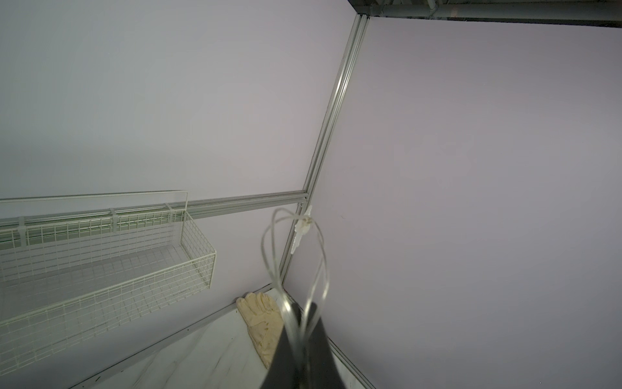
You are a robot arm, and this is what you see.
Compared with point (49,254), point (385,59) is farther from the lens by ten inches.
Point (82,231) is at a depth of fourteen inches.
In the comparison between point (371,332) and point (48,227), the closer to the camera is point (48,227).
